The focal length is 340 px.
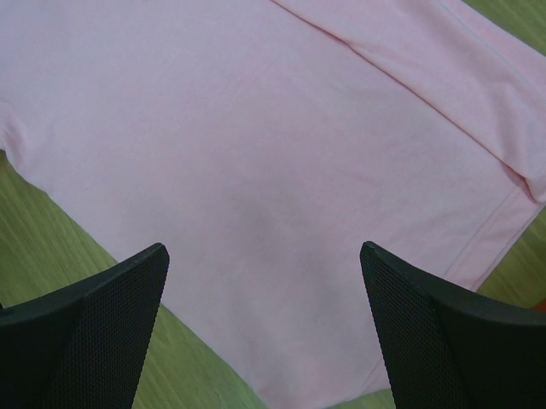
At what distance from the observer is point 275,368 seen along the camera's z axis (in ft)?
0.871

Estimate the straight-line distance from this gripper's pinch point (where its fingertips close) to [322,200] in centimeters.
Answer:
13.4

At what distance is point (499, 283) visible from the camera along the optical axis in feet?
0.835

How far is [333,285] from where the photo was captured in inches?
10.49

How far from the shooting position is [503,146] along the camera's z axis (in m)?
0.261

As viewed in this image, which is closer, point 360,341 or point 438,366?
point 438,366

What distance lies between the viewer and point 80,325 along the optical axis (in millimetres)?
84

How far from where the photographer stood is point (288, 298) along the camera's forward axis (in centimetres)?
26.9

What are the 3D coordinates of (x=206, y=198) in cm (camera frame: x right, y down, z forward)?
(-5.7, -0.7, 28.2)

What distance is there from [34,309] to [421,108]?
28.1 cm

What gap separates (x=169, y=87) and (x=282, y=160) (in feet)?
0.392

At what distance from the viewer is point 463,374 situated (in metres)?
0.068

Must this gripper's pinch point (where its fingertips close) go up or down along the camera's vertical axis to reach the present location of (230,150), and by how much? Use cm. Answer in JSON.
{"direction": "up", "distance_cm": 6.7}

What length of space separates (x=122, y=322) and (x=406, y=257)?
0.219m

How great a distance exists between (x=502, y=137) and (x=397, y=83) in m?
0.093

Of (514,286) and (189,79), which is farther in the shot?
(189,79)

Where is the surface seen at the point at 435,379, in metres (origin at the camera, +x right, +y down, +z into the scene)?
(0.039, 0.042, 0.081)

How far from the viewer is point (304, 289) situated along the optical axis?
0.881 feet

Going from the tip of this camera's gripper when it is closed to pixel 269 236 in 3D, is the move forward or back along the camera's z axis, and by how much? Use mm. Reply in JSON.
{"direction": "forward", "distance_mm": 126}

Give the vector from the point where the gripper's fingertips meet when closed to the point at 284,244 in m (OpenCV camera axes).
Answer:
(0.014, 0.012, 0.124)

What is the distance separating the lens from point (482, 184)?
26.2 cm

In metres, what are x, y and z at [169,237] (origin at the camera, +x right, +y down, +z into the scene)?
(-0.090, 0.026, 0.283)

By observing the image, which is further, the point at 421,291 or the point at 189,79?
the point at 189,79

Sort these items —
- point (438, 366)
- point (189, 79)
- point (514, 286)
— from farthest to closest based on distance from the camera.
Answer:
1. point (189, 79)
2. point (514, 286)
3. point (438, 366)

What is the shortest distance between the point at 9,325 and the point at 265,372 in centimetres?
23.4

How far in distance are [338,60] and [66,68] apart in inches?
9.69

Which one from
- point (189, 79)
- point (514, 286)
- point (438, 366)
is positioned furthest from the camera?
point (189, 79)
